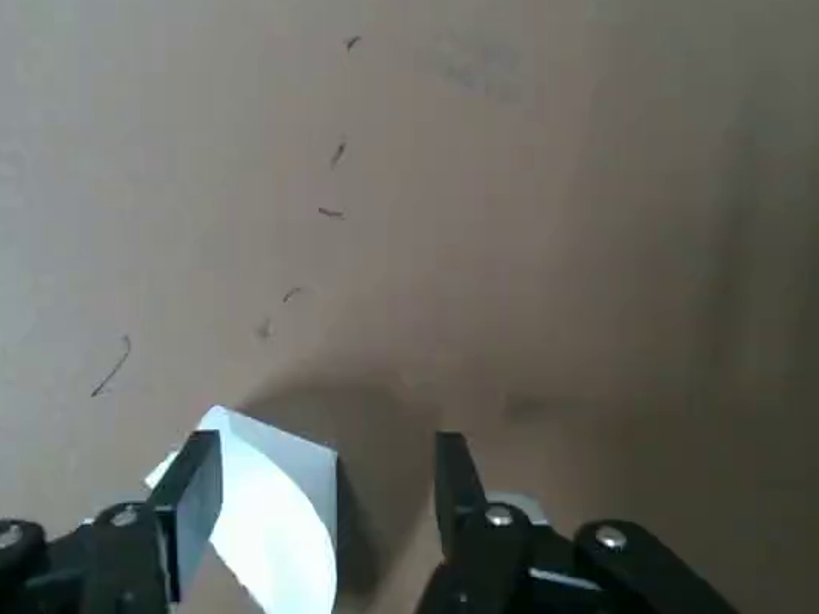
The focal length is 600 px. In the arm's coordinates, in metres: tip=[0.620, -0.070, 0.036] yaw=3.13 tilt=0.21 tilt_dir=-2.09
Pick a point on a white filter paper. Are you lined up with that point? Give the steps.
White filter paper: pixel (274, 507)
Going straight down, the gripper lands at: (326, 428)
Error right in the picture ≈ -0.015 m
Error up in the picture ≈ -0.014 m
Picture right, in the arm's axes = (cos(yaw), sin(yaw)) = (cos(3.13), sin(3.13)) = (-1.000, 0.012)
Picture up, in the arm's axes = (-sin(yaw), cos(yaw)) = (-0.012, -1.000)
Move = error right × picture right + error up × picture up = -0.015 × (-1.000, 0.012) + (-0.014) × (-0.012, -1.000) = (0.015, 0.014) m
Goal = tip + move = (0.620, -0.070) + (0.015, 0.014) = (0.635, -0.056) m
Length of the move = √(0.015² + 0.014²) = 0.021 m
Lined up (within 0.02 m)? 0.021 ≥ 0.02, so no
